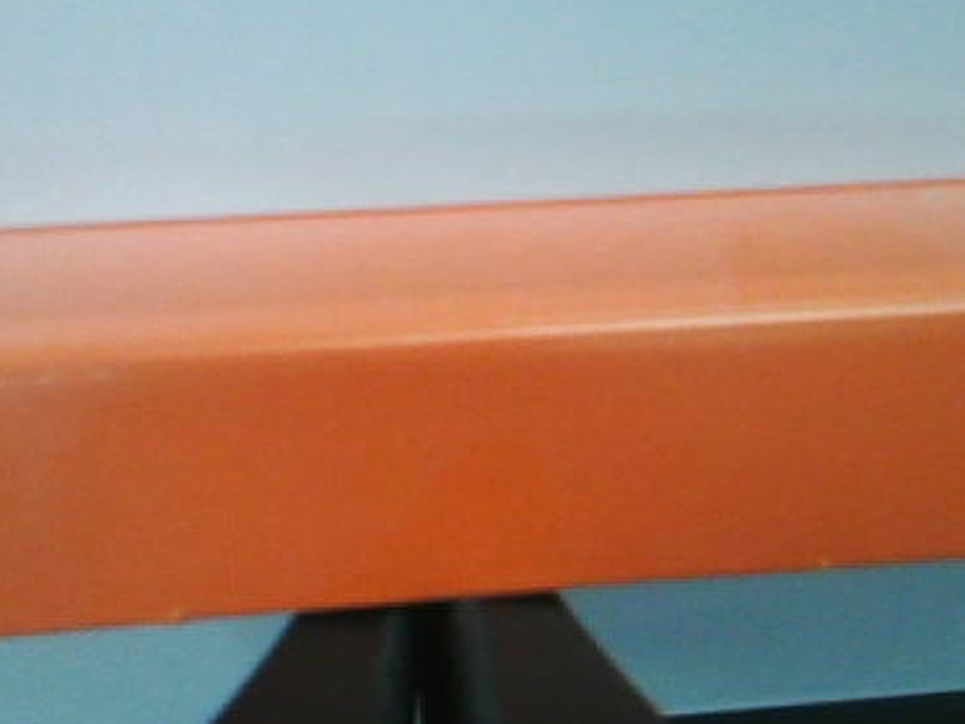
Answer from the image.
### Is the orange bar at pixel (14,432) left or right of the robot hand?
left

